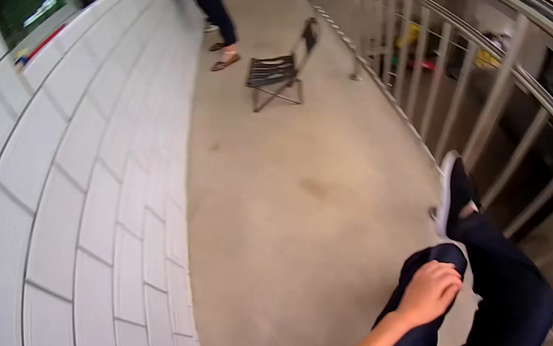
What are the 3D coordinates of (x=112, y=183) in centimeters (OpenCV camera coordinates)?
(-53.3, 1.8, 78.9)

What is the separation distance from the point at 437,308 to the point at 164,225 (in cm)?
98.2

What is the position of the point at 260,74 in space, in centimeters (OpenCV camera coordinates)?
(-12.0, -60.3, 166.8)

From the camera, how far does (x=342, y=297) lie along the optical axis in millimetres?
940

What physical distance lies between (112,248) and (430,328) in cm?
81.8

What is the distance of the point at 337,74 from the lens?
5.671ft

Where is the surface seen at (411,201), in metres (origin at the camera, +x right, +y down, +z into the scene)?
(0.588, 0.118, 1.122)

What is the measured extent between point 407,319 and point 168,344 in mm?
747

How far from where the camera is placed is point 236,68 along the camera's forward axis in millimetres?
2088

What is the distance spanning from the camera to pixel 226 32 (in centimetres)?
201.5

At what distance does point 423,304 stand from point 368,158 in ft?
3.191

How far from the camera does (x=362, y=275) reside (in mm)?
982

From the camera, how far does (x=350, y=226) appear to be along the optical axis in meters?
1.096

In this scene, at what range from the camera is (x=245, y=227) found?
1119mm

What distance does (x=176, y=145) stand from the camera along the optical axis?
1309 millimetres

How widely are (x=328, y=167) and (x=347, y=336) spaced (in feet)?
2.429

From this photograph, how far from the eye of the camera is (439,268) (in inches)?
16.59
